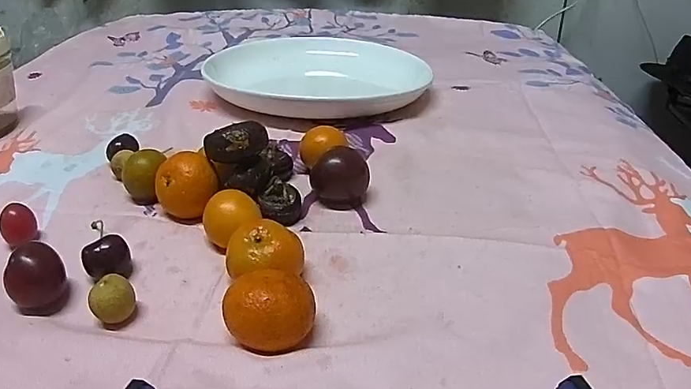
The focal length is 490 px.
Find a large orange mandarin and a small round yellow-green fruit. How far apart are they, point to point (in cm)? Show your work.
Large orange mandarin: at (267, 308), depth ≈ 21.3 cm
Small round yellow-green fruit: at (113, 301), depth ≈ 22.6 cm
Gap across the image ≈ 8.5 cm
Depth gap = 22.6 − 21.3 = 1.3 cm
Distance = √(gap across the image² + depth gap²) = √(8.5² + 1.3²) = 8.6 cm
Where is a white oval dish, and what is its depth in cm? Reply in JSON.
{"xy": [288, 77], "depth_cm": 55.7}
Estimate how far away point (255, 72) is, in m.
0.560
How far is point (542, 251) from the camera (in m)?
0.302
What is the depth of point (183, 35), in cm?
69.4
